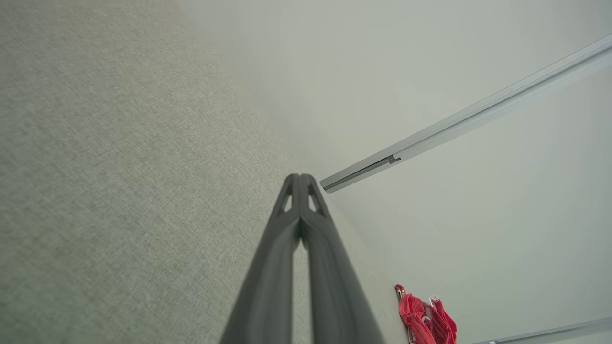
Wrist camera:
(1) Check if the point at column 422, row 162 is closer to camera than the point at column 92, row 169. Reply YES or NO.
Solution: NO
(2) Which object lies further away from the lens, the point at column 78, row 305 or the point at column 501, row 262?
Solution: the point at column 501, row 262
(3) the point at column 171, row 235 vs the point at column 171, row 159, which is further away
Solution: the point at column 171, row 159
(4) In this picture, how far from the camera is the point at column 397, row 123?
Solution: approximately 26.0 in
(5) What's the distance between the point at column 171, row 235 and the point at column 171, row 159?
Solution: approximately 2.6 in
